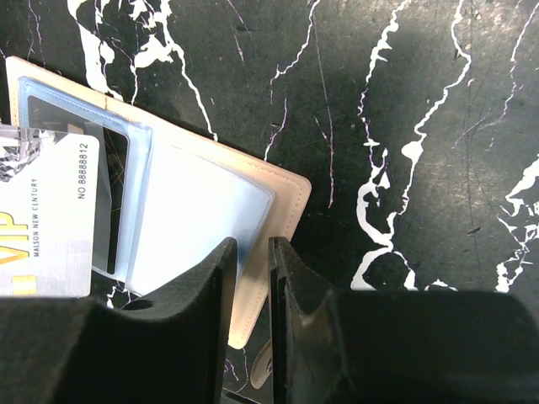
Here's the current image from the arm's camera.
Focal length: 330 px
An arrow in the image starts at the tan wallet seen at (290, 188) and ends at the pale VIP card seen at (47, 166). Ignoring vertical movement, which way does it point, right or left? left
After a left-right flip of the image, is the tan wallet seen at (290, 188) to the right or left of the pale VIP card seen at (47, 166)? left
